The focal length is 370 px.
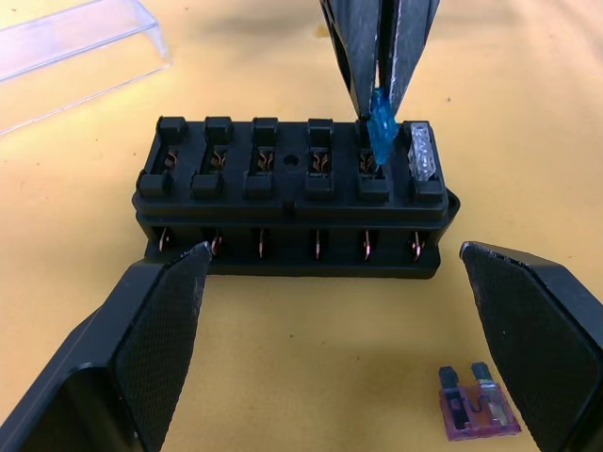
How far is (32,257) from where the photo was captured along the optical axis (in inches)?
4.88

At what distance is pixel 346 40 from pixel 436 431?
10.2 cm

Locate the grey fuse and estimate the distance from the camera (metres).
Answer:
[421,153], 0.106 metres

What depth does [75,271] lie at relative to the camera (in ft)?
0.40

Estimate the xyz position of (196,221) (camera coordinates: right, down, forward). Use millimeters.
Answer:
(-30, -1, 107)

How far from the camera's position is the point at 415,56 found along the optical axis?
0.318 feet

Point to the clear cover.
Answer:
[80,48]

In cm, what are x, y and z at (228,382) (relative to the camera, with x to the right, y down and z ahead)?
(-2.0, 4.3, 10.2)

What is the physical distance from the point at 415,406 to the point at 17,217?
147mm

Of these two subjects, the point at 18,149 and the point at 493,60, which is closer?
the point at 18,149

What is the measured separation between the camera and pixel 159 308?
68 mm

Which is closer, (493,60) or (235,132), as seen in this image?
(235,132)

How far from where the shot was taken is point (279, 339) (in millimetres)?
109

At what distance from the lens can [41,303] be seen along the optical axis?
0.376 feet

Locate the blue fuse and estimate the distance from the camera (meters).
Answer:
(382,132), 0.097 meters

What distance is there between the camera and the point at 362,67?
96mm

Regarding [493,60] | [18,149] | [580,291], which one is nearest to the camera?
[580,291]

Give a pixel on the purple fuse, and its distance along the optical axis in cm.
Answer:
(480, 414), 9.1 cm

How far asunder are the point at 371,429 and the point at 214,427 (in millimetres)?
41

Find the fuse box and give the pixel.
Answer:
(290,201)

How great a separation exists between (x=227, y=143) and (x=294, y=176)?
0.03 m

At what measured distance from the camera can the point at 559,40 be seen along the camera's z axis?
19.1cm
